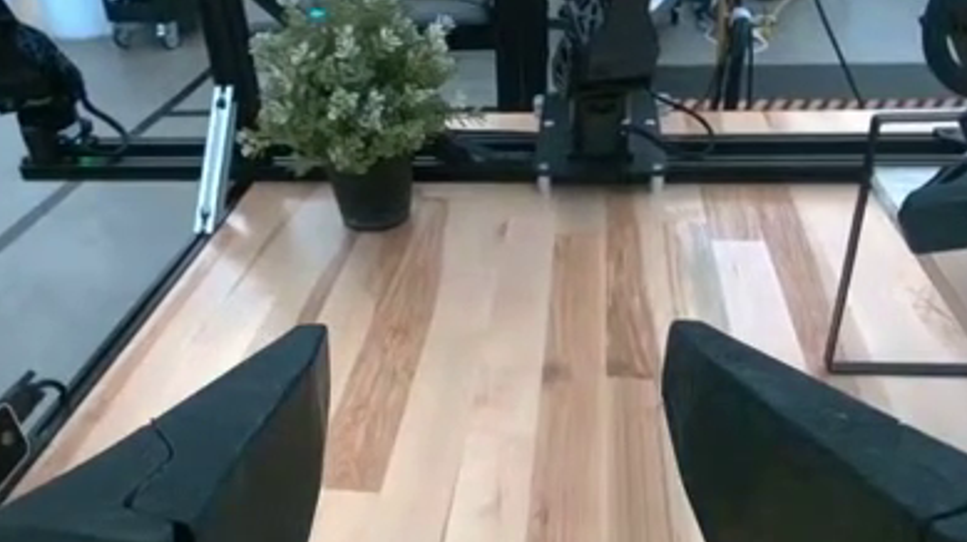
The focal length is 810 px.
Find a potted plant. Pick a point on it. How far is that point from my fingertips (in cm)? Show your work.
Where the fingertips would meet: pixel (503, 356), depth ≈ 10.9 cm
Potted plant: pixel (351, 65), depth ≈ 63.5 cm
Forward = object depth − fingertip depth = 63.5 − 10.9 = 52.6 cm
Right of the fingertips ≈ -6.8 cm
Down from the fingertips ≈ -13.9 cm
Total distance = √(forward² + right² + down²) = √(52.6² + (-6.8)² + (-13.9)²) = 54.8 cm
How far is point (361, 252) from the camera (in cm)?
72.5
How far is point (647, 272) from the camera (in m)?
0.657
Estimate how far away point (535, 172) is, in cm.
79.7
